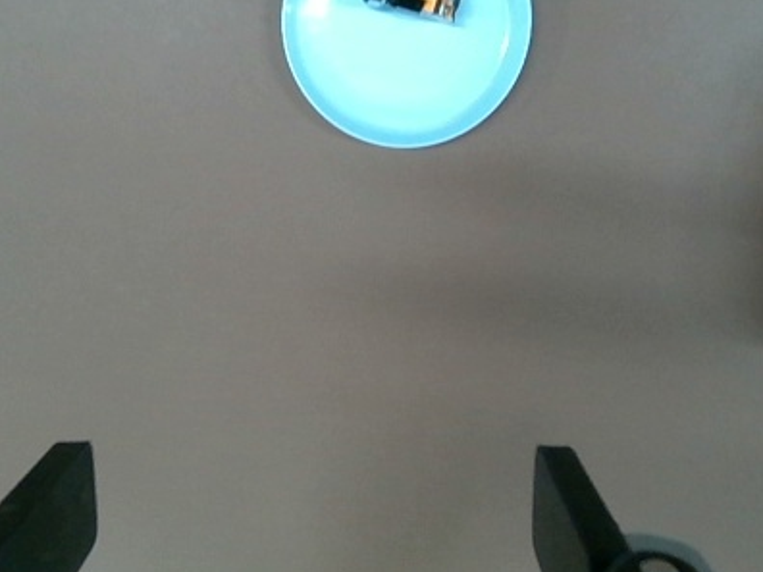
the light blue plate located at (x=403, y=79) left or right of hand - right
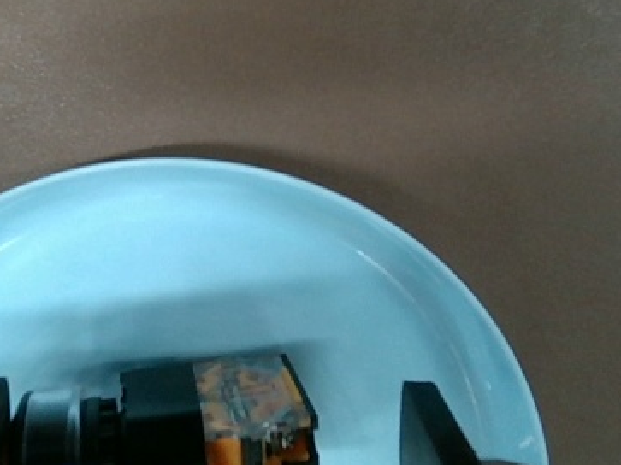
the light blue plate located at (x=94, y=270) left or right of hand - left
